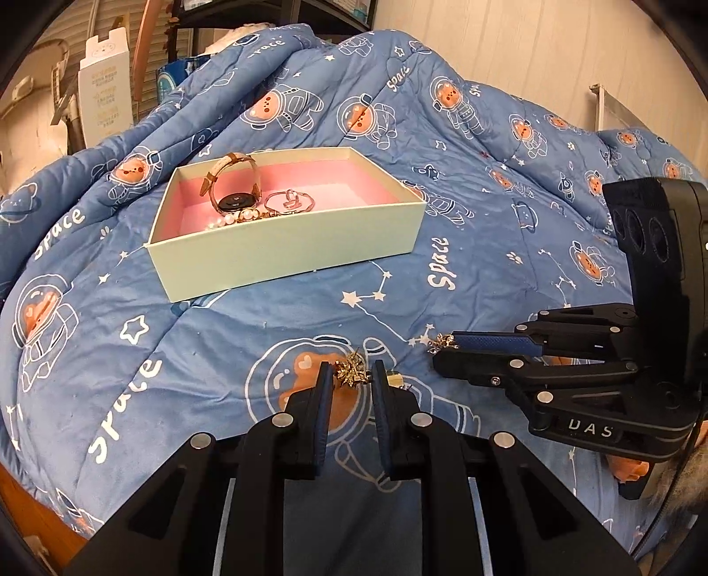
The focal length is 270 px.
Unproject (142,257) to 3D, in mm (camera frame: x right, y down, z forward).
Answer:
(-174, -34, 173)

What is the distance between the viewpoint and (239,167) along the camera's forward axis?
241 mm

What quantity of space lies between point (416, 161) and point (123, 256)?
1.362 ft

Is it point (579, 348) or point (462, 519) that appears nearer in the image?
point (462, 519)

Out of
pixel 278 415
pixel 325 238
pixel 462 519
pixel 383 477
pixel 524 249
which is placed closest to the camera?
pixel 462 519

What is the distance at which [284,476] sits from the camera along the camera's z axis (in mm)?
64

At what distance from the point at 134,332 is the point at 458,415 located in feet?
0.659

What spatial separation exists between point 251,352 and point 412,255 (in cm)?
15.1

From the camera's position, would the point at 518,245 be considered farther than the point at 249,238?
Yes

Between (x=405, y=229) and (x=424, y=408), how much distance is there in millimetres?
132

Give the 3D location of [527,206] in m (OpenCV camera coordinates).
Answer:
(0.259, -0.137, 0.328)

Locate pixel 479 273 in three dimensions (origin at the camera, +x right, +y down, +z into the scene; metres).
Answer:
(0.113, -0.022, 0.223)

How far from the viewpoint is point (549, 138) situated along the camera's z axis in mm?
402

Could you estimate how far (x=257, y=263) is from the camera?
16.7 cm

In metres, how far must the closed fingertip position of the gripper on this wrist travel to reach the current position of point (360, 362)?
0.016

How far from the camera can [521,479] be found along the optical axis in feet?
0.165

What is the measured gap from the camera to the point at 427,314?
181 mm

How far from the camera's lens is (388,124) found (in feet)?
1.194

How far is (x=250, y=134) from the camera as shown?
0.965 feet

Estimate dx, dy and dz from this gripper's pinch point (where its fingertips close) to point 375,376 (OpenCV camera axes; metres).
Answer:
(0.009, -0.003, -0.023)

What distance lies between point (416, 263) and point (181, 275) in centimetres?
17.5

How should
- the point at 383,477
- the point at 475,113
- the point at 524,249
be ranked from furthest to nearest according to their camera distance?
the point at 475,113, the point at 524,249, the point at 383,477

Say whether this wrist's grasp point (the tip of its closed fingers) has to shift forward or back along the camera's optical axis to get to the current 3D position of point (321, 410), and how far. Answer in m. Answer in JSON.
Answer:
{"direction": "back", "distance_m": 0.044}

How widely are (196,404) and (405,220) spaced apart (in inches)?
7.20

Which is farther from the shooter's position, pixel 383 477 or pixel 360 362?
pixel 360 362

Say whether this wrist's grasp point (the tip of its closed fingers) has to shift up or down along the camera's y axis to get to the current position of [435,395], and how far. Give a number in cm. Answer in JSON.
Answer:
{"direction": "down", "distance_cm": 1.9}

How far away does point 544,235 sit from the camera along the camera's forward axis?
30.2 centimetres
